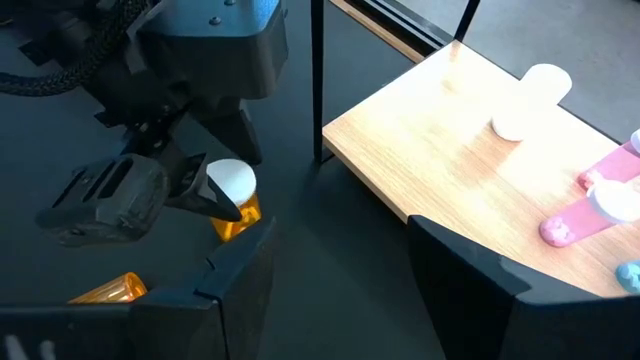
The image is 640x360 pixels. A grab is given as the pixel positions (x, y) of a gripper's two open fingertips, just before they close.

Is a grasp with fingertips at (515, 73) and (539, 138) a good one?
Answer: Yes

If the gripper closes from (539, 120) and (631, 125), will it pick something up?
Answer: No

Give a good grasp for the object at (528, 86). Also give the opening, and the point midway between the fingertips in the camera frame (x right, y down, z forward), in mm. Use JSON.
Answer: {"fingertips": [[498, 88], [559, 123]], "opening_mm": 54, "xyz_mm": [173, -60, 267]}

